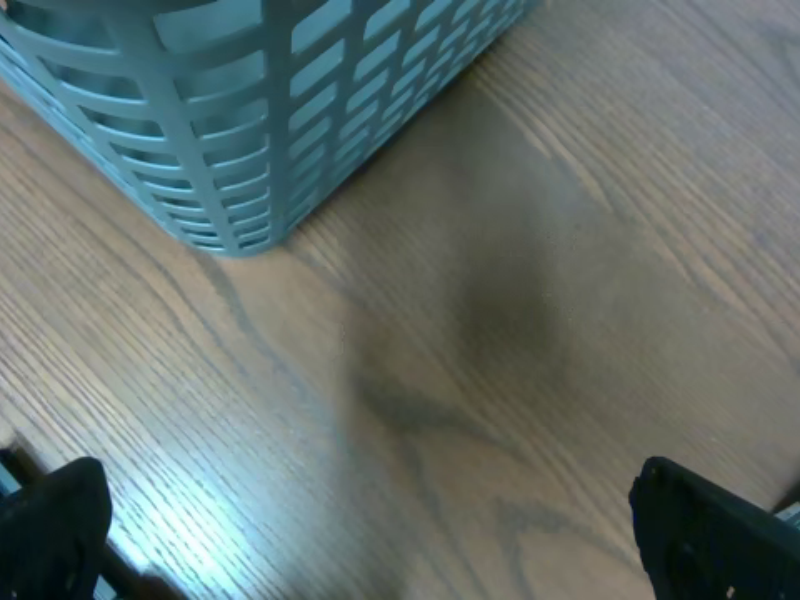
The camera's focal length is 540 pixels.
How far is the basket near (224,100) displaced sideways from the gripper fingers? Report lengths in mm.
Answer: left by 41 mm
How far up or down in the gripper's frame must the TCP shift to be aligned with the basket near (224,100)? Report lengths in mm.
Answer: up by 55 mm
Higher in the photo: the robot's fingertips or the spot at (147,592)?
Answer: the robot's fingertips
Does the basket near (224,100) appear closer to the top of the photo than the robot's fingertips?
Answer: yes
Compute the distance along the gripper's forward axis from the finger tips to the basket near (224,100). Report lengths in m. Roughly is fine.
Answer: 0.10 m
